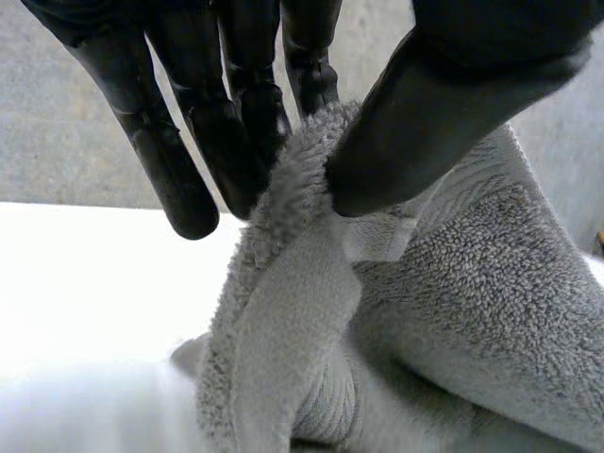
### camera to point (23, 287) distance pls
322 mm.

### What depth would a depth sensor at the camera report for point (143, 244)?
456 mm.

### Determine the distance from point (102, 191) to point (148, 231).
126 mm.

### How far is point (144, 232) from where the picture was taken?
498 mm.

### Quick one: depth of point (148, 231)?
504 mm.

